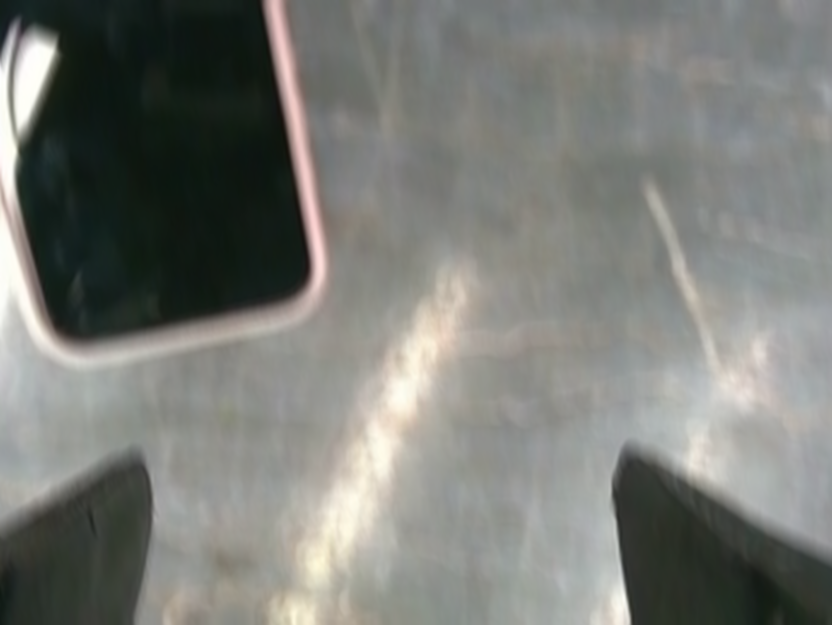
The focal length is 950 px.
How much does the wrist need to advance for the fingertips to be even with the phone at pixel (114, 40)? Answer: 4.4 inches
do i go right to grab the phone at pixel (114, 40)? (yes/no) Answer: no
